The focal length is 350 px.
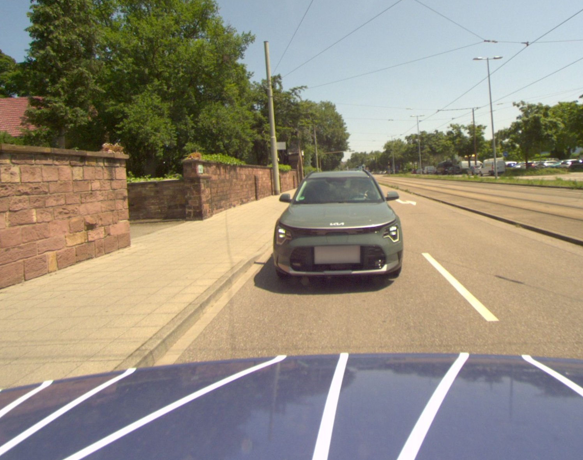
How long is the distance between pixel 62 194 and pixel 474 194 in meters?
18.3

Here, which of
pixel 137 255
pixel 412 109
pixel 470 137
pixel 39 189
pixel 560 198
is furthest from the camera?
pixel 470 137

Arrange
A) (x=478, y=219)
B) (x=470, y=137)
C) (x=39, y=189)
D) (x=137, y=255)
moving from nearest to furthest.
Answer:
(x=39, y=189) → (x=137, y=255) → (x=478, y=219) → (x=470, y=137)

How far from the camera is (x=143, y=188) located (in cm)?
1315

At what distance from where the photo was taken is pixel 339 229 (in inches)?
180

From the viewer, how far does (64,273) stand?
21.7 feet

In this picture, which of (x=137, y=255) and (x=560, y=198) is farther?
(x=560, y=198)

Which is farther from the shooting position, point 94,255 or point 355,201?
point 94,255

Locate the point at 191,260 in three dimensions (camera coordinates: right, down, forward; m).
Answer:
(-1.84, 0.53, 7.40)

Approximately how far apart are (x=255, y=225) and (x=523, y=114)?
4264cm

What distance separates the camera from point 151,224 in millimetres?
13231

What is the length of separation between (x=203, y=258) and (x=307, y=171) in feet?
121

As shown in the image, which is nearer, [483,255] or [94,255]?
[483,255]

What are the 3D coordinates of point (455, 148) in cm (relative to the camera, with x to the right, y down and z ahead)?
(2937, -1424, 5814)

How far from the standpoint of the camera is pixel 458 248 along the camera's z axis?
7.13 meters

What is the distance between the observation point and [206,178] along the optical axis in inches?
519

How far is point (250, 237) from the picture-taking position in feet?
31.3

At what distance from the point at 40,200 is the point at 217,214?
27.7 ft

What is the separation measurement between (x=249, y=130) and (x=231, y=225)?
855 inches

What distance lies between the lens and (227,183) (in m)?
15.7

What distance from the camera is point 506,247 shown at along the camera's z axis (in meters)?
6.94

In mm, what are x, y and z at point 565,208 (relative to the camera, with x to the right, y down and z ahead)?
(9342, -675, 10840)

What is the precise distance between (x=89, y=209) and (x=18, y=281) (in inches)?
68.2
